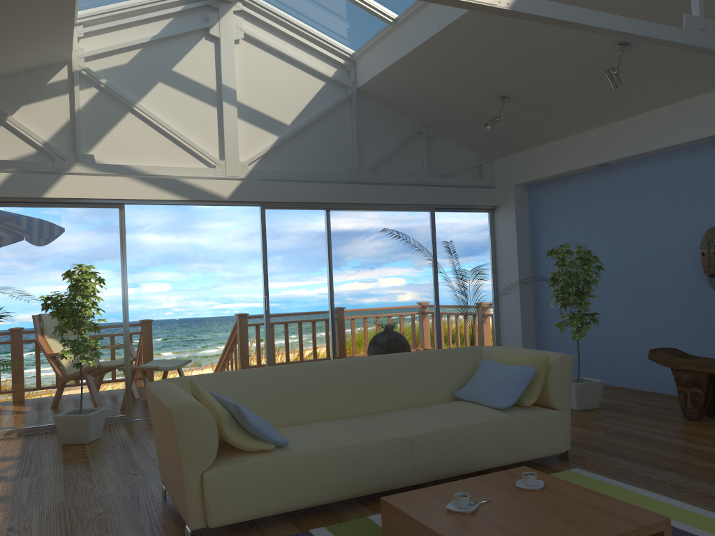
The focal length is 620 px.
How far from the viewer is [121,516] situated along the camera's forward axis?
3.17 meters

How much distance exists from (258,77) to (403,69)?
148cm

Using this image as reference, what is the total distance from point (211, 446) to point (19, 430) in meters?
3.30

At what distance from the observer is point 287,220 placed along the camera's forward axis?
6.32 m

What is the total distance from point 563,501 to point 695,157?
3.99 metres

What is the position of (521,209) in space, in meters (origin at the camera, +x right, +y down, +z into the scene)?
(1.90, -0.68, 7.19)

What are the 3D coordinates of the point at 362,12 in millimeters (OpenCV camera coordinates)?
(50, -2423, 5863)

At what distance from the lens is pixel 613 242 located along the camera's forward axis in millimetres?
6154

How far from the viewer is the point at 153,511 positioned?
127 inches

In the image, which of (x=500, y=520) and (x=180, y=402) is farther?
(x=180, y=402)

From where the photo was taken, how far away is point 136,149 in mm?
5732

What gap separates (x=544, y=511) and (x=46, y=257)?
4657 mm

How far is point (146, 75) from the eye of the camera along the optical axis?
19.0 ft

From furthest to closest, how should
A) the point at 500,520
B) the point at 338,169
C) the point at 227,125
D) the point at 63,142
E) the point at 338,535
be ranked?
the point at 338,169, the point at 227,125, the point at 63,142, the point at 338,535, the point at 500,520

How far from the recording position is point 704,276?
530 centimetres

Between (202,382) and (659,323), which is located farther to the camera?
(659,323)

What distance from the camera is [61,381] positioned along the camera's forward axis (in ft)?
17.7

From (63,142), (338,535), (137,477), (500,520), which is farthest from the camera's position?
(63,142)

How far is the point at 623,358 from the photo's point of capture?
608cm

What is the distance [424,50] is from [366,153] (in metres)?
1.47

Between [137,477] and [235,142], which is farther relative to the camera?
[235,142]

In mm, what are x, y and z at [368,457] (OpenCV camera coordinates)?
(54, 953, 3113)

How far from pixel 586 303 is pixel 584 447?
1451mm
